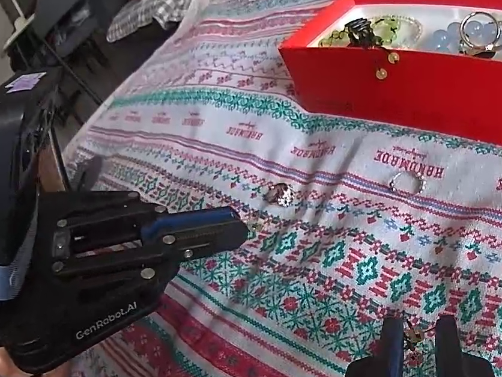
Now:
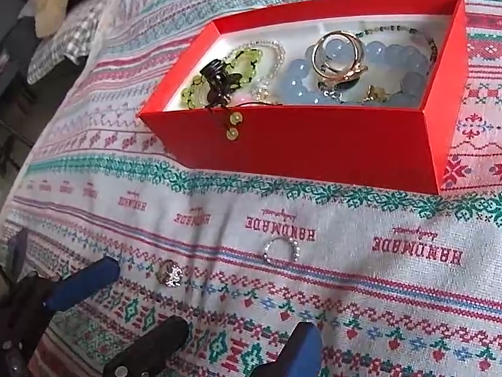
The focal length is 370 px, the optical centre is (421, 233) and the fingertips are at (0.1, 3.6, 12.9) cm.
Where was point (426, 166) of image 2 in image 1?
out of view
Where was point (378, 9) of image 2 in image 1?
out of view
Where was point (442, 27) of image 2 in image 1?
out of view
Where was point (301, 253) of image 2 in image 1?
[427, 187]
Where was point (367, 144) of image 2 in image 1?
out of view
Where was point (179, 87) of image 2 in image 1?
[319, 36]
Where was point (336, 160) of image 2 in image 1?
[473, 113]
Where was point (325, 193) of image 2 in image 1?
[453, 142]
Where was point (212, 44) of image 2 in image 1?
[349, 9]
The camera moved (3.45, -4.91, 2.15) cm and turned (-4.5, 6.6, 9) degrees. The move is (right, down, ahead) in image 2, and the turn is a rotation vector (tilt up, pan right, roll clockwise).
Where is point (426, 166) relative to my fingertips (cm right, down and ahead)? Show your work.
In image 1: out of view, so can't triangulate
Depth by eye: about 15.9 cm
Right of the camera = (x - centre x) * depth / focal length = (426 - 421) * 15.9 / 370 = 0.2 cm
Down from the camera = (y - centre y) * depth / focal length = (166 - 233) * 15.9 / 370 = -2.9 cm
Offset = (right, down, depth) - fingertips = (0.2, -2.9, 15.9) - (0.1, 3.6, 12.9) = (0.1, -6.5, 3.0) cm
Between the fingers? no
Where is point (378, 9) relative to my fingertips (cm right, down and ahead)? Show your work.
In image 1: out of view, so can't triangulate
Depth by eye: about 18.3 cm
Right of the camera: about -2.5 cm
Down from the camera: about -12.8 cm
Offset = (right, down, depth) - fingertips = (-2.5, -12.8, 18.3) - (0.1, 3.6, 12.9) = (-2.6, -16.4, 5.4) cm
Between the fingers? no
